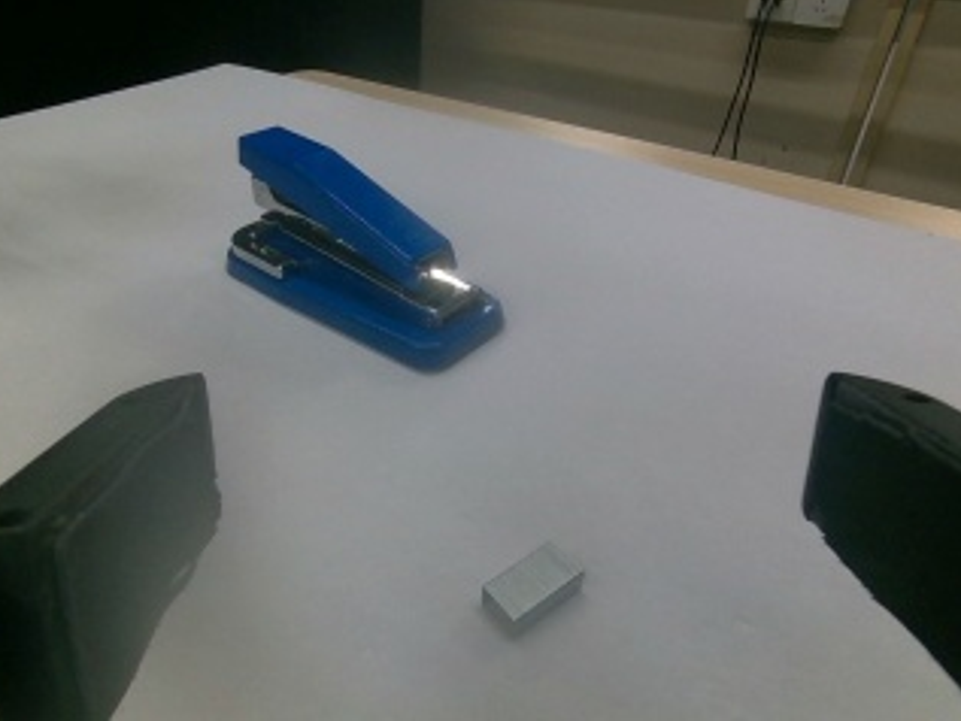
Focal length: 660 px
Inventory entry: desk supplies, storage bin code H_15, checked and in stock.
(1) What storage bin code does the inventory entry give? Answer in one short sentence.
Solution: The storage bin code is H_15.
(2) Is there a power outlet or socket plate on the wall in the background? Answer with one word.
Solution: Yes
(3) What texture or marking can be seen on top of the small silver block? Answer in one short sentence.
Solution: It has fine parallel lines across its top.
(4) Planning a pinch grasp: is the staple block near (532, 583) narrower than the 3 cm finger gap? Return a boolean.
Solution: True
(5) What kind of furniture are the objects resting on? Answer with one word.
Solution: Table
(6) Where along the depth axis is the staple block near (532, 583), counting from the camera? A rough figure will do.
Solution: 17 cm
